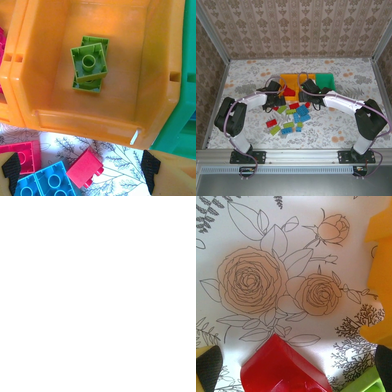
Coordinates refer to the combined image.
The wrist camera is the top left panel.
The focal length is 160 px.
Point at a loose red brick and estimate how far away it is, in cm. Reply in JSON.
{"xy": [86, 167], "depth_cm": 14.9}
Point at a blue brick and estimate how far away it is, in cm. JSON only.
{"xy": [45, 182], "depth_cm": 16.4}
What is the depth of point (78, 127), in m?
0.150
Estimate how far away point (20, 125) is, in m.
0.159
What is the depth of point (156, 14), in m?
0.154
